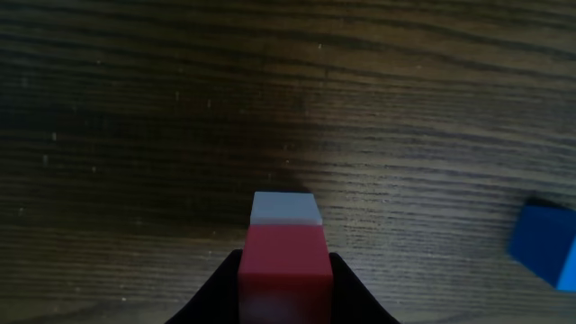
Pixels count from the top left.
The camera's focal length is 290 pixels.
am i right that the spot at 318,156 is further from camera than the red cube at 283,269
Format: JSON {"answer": true}
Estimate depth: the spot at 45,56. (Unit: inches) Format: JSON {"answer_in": 4.5}
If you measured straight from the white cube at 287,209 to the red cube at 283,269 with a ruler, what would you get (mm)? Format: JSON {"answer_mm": 35}
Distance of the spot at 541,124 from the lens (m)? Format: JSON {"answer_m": 0.125}
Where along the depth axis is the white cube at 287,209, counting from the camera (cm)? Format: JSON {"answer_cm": 11.2}
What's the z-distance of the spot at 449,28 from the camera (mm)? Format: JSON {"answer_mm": 115}
